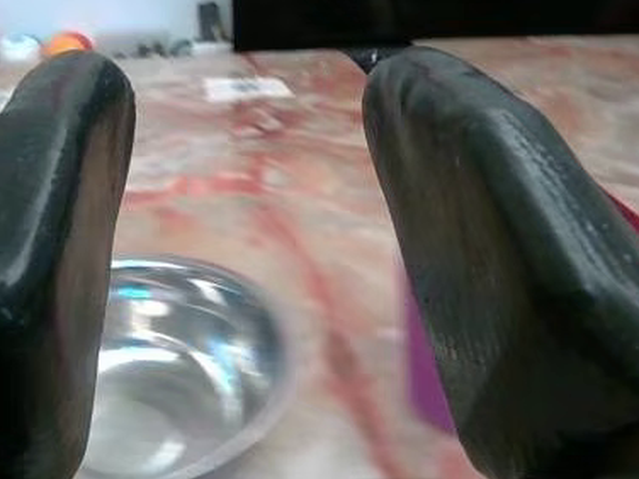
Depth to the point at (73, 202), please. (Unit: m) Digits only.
0.061
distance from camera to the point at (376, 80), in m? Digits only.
0.097
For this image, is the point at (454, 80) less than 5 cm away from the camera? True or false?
false
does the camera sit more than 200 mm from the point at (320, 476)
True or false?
true
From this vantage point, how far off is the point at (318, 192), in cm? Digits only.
52.0
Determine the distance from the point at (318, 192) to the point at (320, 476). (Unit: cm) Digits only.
27.8
